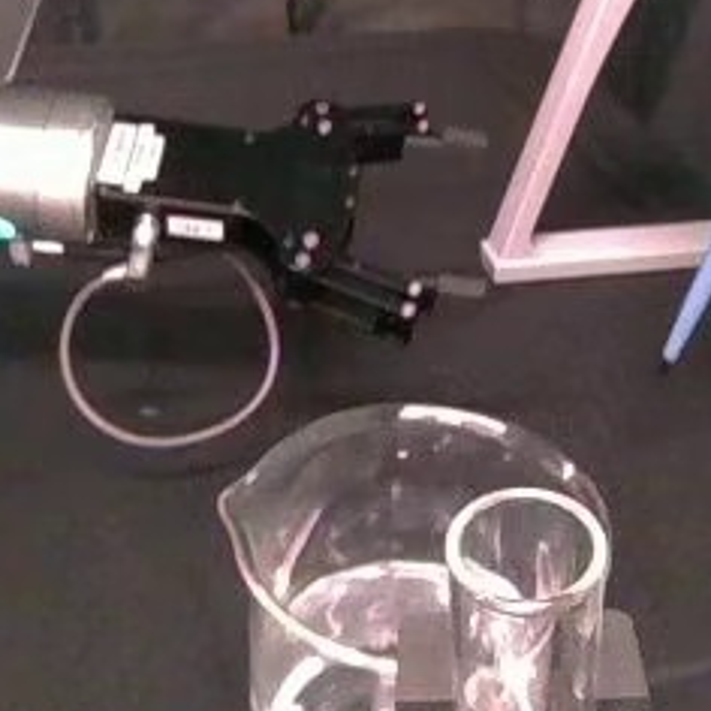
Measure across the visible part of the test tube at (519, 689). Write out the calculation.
Real size ≈ 1.6 cm
Endpoints: (456, 689), (591, 689)
Apparent size = 591 - 456 = 135 px
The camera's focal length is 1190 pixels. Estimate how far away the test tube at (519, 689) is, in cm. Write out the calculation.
Distance from the camera = focal length · real size / apparent size = 1190 · 1.6 / 135 = 14.1 cm
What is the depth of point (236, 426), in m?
0.503
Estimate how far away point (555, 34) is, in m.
0.932
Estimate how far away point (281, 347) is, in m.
0.551
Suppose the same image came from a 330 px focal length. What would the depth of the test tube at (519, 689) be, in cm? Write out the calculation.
Distance from the camera = focal length · real size / apparent size = 330 · 1.6 / 135 = 3.9 cm
